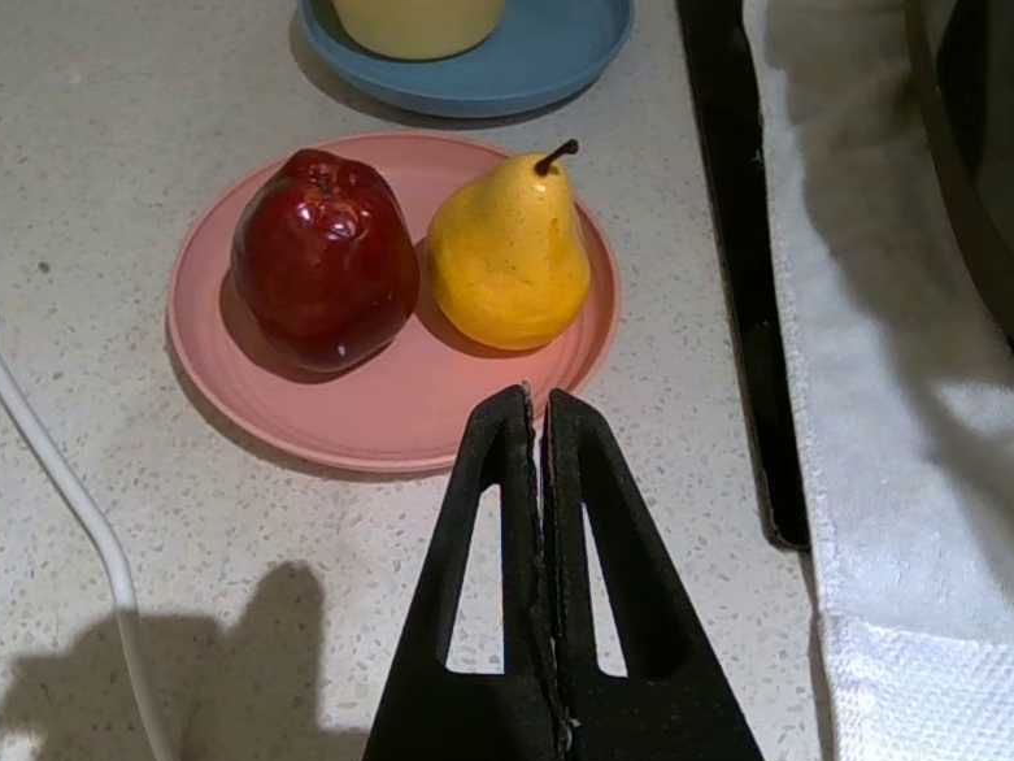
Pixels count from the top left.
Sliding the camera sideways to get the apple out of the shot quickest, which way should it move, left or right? right
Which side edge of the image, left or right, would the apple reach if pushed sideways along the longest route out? right
